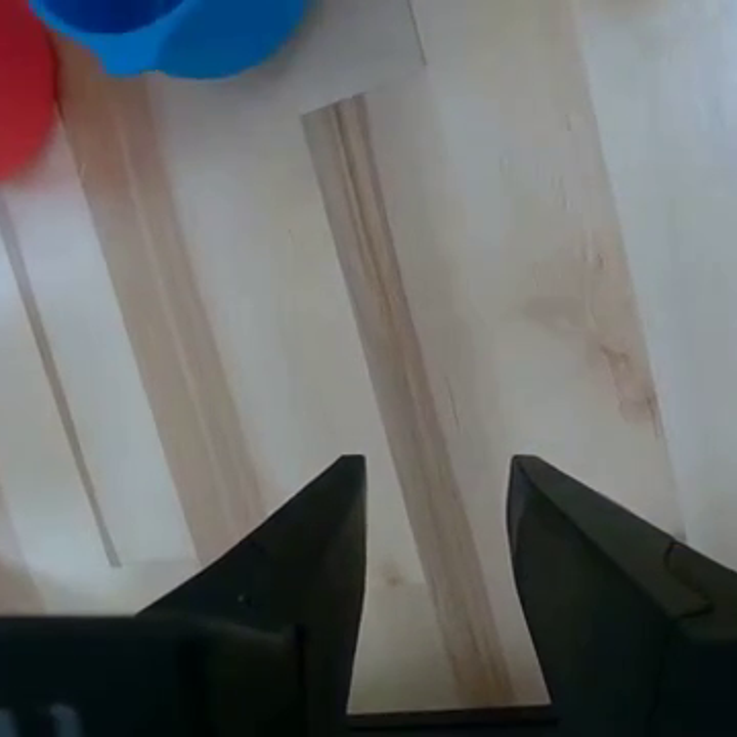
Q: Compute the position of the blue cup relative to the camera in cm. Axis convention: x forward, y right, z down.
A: (17.0, -4.6, -8.5)
